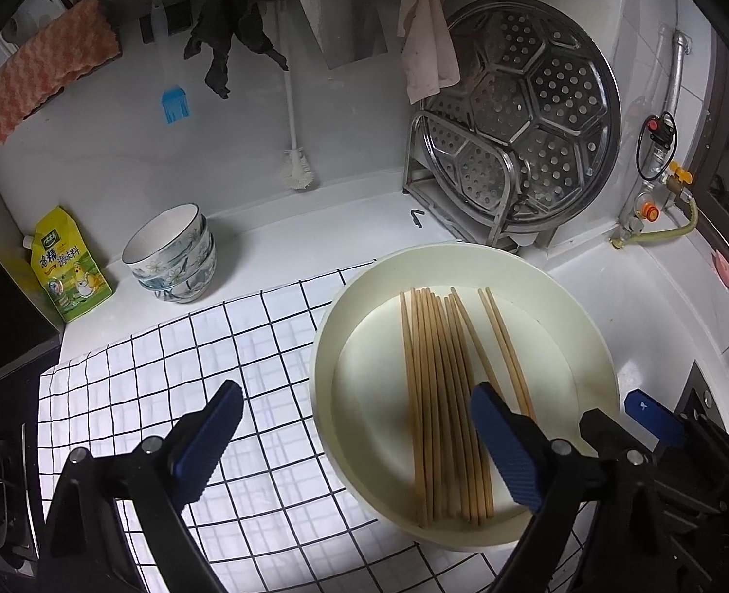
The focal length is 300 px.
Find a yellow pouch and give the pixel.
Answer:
(70, 272)

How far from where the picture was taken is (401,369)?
281 mm

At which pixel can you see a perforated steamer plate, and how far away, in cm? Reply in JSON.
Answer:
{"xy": [518, 121], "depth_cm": 27.0}

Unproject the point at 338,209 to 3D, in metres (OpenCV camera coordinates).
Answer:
(-0.042, -0.145, 0.484)

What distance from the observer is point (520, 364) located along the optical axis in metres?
0.283

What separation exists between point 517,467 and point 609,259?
1.919ft

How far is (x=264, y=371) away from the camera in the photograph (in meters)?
0.300

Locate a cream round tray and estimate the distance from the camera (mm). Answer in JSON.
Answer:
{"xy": [581, 326], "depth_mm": 262}

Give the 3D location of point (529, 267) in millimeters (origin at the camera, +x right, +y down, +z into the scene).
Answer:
(185, -33, 298)

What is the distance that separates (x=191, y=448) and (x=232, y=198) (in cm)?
42.1

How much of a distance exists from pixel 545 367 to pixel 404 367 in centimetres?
16.2

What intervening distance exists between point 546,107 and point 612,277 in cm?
35.8

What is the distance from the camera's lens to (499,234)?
35.2 centimetres

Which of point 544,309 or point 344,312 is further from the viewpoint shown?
point 544,309

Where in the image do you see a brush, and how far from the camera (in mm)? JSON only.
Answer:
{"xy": [297, 165], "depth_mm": 399}

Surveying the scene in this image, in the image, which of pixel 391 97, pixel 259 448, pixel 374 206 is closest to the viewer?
pixel 259 448

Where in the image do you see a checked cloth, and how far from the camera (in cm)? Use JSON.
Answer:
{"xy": [241, 345], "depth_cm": 31.5}

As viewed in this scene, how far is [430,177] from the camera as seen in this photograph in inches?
20.36

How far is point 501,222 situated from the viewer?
13.28 inches

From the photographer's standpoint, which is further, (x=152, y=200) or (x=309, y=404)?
(x=152, y=200)

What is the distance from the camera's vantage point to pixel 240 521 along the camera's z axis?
19.8 centimetres

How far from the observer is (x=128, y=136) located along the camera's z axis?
0.257 meters
